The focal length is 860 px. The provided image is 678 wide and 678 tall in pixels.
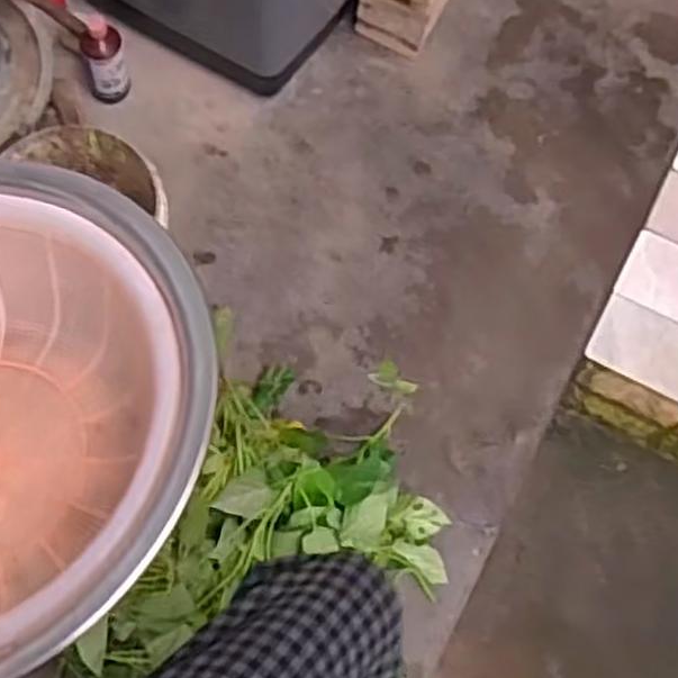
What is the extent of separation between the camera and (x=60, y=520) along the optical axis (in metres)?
0.566

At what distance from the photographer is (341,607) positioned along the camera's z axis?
25.50 inches

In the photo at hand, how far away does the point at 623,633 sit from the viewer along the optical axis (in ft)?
4.740

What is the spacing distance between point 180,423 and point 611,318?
1.046 m

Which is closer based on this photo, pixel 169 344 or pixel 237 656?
pixel 169 344

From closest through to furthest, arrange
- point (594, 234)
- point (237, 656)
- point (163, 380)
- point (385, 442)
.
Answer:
point (163, 380) < point (237, 656) < point (385, 442) < point (594, 234)

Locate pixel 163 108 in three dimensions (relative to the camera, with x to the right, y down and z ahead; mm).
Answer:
(-309, -397, 1493)

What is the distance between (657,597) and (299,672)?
1039 mm

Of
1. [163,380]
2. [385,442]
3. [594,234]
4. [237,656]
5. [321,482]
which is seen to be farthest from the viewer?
[594,234]

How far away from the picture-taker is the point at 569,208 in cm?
145.7

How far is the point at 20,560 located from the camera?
55.9cm

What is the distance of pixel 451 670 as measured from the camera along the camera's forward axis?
1.370 metres

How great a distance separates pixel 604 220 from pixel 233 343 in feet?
2.071

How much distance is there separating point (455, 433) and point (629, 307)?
34.4 cm

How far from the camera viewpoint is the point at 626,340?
4.564 feet

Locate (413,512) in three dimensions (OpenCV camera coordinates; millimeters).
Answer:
(101, 249, 1235)

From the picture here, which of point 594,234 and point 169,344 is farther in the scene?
point 594,234

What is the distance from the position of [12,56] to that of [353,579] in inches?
38.12

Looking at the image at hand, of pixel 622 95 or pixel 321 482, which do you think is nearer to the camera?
pixel 321 482

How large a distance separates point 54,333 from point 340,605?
0.302 meters

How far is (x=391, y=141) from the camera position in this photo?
148.5 cm

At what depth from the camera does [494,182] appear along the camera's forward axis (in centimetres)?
146.2

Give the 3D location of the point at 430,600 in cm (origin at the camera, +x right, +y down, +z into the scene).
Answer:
(12.7, 37.9, 124.2)
